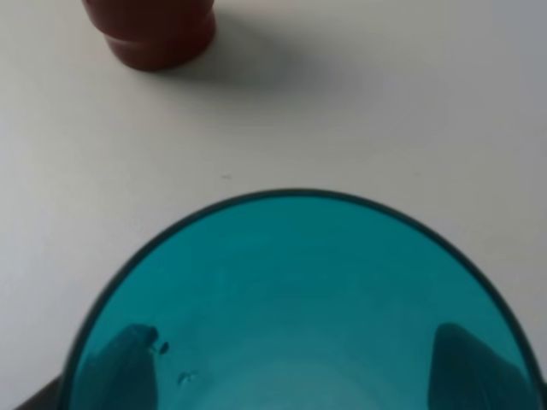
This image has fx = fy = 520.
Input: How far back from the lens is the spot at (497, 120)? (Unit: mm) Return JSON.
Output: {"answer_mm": 286}
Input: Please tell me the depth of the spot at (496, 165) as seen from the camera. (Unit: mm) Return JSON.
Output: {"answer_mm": 273}
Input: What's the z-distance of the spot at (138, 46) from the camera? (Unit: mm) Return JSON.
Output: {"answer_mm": 303}
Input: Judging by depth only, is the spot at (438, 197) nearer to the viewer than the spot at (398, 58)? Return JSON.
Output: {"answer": true}
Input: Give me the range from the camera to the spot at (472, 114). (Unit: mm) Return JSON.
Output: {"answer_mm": 288}
